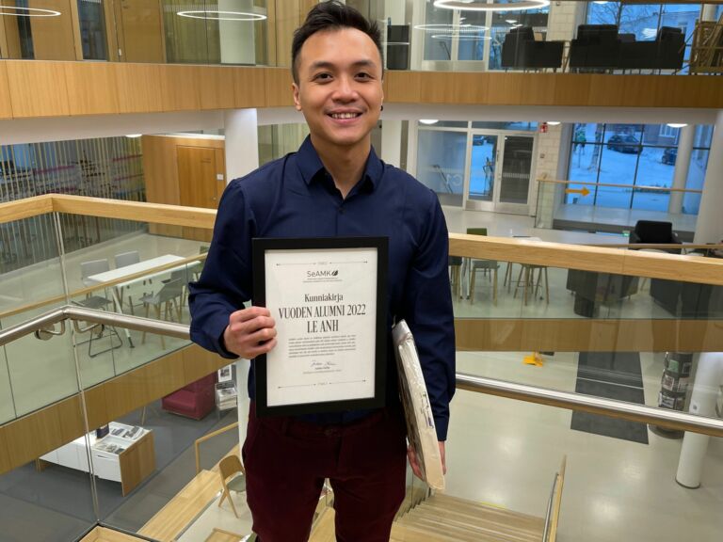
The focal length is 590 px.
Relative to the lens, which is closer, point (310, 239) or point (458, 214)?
point (310, 239)

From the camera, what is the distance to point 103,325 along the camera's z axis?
7.99 ft

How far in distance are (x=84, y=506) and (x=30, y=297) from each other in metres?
0.96

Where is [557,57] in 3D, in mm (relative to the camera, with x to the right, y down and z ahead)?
(3439, -3736, 10375)

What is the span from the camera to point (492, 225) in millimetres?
15766

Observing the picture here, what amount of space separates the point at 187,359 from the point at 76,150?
8995 mm

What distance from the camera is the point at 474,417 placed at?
10.6 ft

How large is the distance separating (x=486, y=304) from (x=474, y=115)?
9621mm

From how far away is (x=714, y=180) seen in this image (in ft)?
35.7

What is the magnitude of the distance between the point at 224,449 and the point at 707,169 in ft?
32.6

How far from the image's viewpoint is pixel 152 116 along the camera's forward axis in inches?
309

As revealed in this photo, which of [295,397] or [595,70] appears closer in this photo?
[295,397]

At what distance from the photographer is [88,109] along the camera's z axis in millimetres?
6484

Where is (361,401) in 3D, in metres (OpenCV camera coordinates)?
(0.00, 0.30, 1.36)

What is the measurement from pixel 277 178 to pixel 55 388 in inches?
81.6

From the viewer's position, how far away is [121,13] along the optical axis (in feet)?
22.4

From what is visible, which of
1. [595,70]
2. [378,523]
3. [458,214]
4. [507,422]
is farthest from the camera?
[458,214]

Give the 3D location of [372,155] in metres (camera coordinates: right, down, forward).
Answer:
(0.03, -0.28, 1.42)

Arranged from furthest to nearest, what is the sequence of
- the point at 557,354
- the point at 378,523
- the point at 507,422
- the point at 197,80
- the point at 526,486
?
1. the point at 197,80
2. the point at 507,422
3. the point at 526,486
4. the point at 557,354
5. the point at 378,523

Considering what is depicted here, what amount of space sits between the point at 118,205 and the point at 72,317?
49 centimetres

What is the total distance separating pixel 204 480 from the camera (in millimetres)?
4750

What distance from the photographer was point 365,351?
4.41 feet

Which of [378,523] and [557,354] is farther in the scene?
[557,354]
